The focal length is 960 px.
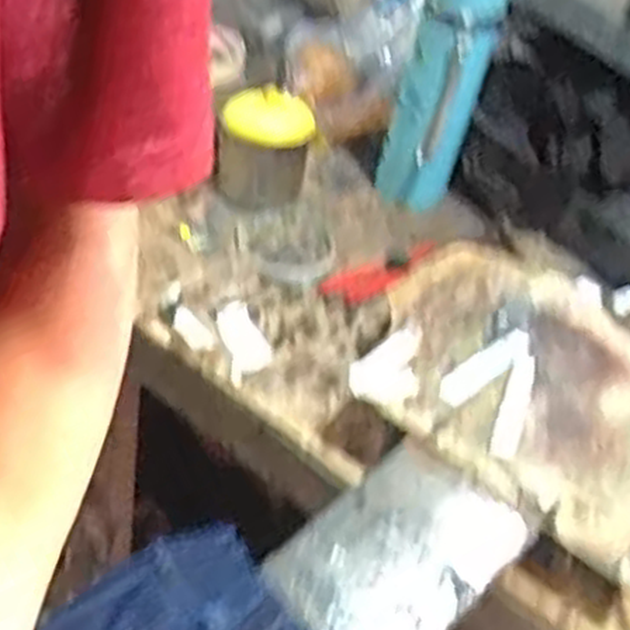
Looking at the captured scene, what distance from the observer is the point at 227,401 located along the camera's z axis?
714 millimetres

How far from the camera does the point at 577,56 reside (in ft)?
2.688

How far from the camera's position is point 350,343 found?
754 millimetres

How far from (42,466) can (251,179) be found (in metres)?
0.538

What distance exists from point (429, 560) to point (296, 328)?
25.2 cm

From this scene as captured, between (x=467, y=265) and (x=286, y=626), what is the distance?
0.326m

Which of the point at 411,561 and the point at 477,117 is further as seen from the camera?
the point at 477,117

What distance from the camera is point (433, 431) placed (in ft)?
2.036

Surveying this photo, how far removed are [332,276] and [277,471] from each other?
0.584ft

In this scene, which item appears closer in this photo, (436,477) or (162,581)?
(162,581)

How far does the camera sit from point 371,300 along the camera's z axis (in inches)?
30.97

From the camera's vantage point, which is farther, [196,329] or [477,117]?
[477,117]

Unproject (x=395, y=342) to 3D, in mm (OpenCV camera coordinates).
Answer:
(54, 20, 669)

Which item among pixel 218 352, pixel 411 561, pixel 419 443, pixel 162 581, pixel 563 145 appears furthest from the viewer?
pixel 563 145

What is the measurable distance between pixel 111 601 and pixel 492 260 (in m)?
0.393

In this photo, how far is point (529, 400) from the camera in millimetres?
640

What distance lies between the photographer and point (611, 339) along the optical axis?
701 mm

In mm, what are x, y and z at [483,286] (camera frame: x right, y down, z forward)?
(121, -20, 723)

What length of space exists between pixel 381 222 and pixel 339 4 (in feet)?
1.113

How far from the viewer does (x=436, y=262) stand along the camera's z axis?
0.739 m

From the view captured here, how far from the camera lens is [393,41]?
0.948 m

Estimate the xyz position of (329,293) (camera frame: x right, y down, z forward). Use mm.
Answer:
(11, -17, 787)

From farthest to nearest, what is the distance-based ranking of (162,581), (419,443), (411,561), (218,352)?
1. (218,352)
2. (419,443)
3. (411,561)
4. (162,581)
